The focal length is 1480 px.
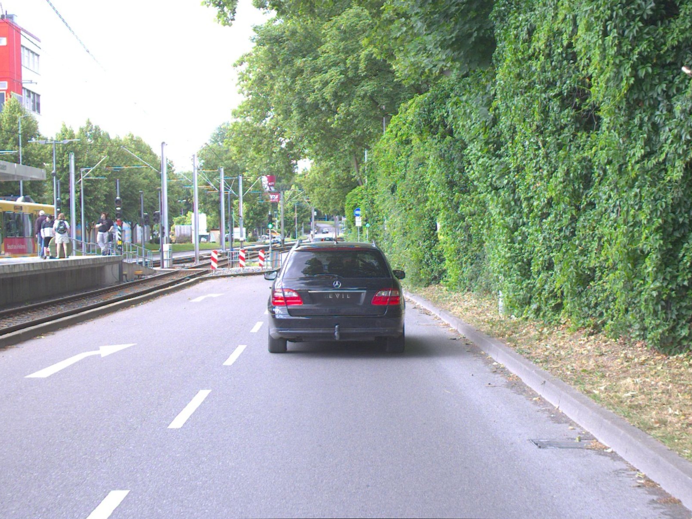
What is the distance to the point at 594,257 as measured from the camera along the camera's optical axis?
17.7 meters

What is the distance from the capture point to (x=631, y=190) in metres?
15.3

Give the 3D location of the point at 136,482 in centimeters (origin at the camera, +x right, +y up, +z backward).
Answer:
(-133, -141, -943)

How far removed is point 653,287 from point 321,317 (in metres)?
4.50

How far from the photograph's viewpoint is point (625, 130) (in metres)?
15.7

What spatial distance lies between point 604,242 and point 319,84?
37802 mm

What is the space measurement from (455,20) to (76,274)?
27.8 m

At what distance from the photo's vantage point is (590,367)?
15.2 m

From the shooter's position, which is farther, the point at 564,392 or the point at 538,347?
the point at 538,347

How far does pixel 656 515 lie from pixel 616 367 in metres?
6.70

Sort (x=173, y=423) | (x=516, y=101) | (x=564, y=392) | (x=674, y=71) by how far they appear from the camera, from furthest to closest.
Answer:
(x=516, y=101), (x=674, y=71), (x=564, y=392), (x=173, y=423)

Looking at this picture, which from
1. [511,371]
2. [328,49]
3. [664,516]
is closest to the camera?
[664,516]

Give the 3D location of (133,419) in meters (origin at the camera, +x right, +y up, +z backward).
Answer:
(-1.81, -1.35, -12.61)

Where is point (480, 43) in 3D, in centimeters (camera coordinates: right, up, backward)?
(194, 309, -2131)

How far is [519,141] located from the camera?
71.5 feet

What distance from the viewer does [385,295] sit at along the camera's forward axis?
18115mm

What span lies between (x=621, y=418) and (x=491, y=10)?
37.9 feet

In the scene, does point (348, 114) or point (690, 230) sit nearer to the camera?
point (690, 230)

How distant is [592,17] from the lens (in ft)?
49.1

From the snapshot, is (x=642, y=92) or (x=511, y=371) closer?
(x=642, y=92)

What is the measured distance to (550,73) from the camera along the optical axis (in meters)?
17.4

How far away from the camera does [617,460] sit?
10.3 meters

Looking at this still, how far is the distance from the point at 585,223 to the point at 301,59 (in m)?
37.6
